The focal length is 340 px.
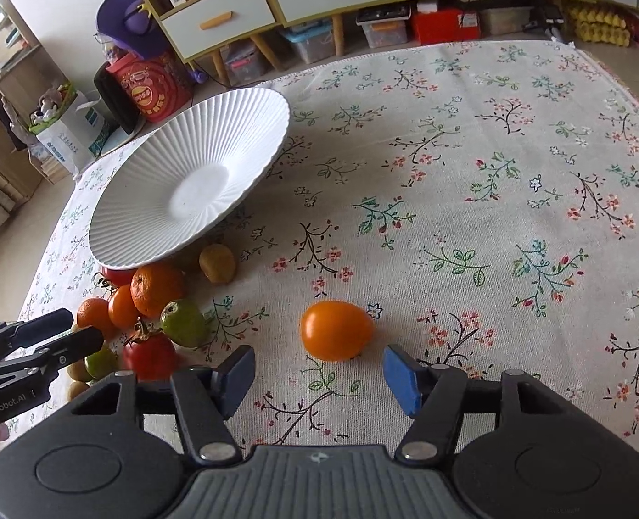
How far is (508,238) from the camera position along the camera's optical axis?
0.182 m

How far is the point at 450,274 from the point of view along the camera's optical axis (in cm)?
18.3

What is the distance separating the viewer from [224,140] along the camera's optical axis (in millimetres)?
303

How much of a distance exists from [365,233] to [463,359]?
10.0 cm

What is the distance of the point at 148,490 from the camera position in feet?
0.132

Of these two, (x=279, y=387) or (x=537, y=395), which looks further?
(x=279, y=387)

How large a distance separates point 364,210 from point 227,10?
105.4cm

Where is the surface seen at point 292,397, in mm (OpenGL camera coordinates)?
(-15, -75, -177)

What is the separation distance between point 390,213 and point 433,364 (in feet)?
0.328

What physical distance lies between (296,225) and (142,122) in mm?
1404

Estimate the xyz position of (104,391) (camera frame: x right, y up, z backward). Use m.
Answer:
(-0.056, -0.034, -0.072)

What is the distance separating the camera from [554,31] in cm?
74.6

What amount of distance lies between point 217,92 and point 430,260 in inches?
49.49

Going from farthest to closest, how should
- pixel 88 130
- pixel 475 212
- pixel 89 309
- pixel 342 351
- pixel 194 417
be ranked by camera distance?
pixel 88 130 > pixel 89 309 > pixel 475 212 > pixel 342 351 > pixel 194 417

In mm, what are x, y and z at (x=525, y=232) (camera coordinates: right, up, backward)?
(124, 17, -179)

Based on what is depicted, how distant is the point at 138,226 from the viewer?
0.269m

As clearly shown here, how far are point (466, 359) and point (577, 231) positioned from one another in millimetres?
109

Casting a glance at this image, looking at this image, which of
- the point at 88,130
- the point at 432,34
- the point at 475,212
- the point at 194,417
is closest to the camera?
the point at 194,417

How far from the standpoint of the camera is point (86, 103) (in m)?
1.150

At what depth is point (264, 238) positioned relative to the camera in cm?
23.8

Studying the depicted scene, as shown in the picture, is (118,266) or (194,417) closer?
(194,417)

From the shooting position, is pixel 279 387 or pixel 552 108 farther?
pixel 552 108

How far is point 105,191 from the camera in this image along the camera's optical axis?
29.4 centimetres
